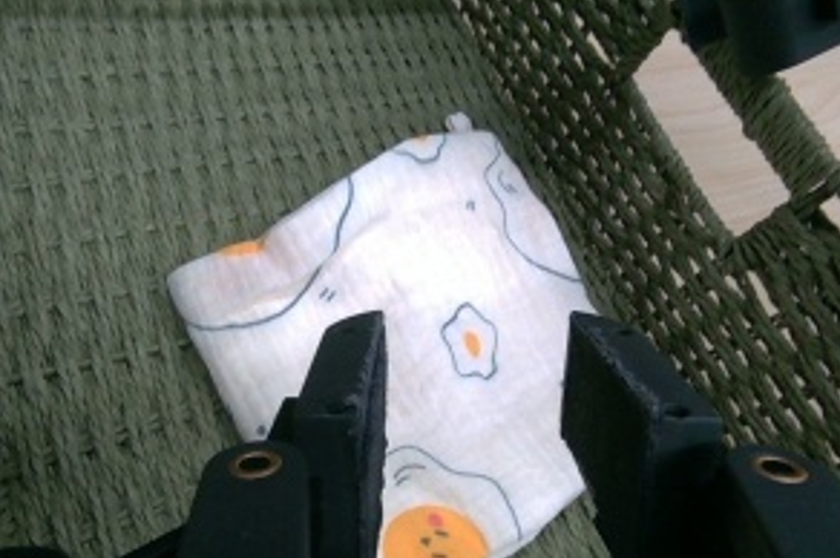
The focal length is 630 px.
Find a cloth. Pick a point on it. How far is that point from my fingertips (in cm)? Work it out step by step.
Where the fingertips would meet: at (479, 360), depth ≈ 11.2 cm
Cloth: at (424, 243), depth ≈ 23.7 cm
Forward = object depth − fingertip depth = 23.7 − 11.2 = 12.5 cm
Right of the fingertips ≈ -0.9 cm
Down from the fingertips ≈ -3.7 cm
Distance = √(forward² + right² + down²) = √(12.5² + (-0.9)² + (-3.7)²) = 13.1 cm
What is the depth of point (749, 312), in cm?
23.0
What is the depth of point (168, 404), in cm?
20.8
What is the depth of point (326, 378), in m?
0.086
